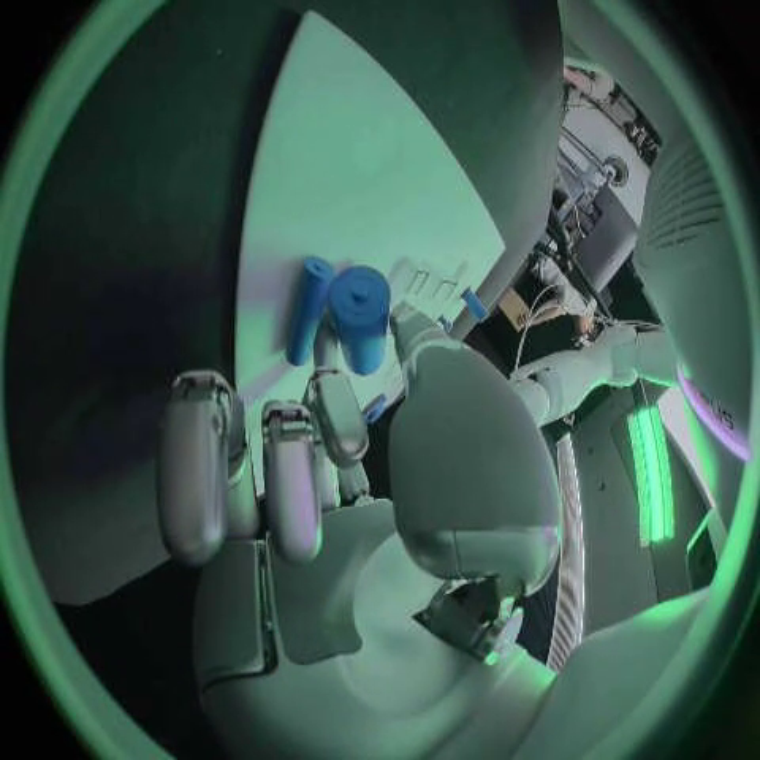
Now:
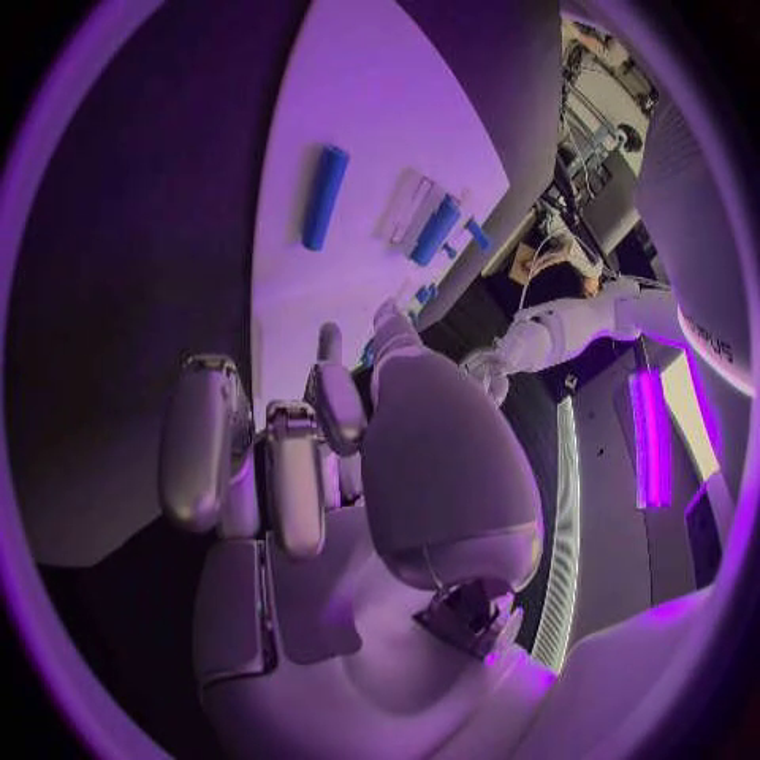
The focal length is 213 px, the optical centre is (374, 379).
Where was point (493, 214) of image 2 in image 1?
[487, 278]
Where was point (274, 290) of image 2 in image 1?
[260, 395]
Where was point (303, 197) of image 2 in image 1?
[285, 310]
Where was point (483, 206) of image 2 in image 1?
[479, 274]
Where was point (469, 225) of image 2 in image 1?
[464, 295]
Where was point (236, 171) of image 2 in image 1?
[207, 295]
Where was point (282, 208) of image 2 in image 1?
[262, 324]
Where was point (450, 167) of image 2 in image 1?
[446, 247]
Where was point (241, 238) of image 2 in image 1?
[220, 355]
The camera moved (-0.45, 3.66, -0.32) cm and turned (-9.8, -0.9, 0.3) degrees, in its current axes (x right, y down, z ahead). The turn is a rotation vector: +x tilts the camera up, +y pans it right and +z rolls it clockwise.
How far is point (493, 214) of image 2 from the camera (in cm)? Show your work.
In image 1: (487, 278)
Lens distortion: too large to triangulate
Estimated depth ~ 32.4 cm
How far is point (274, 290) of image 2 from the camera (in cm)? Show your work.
In image 1: (260, 395)
Lens distortion: too large to triangulate
Estimated depth ~ 13.6 cm
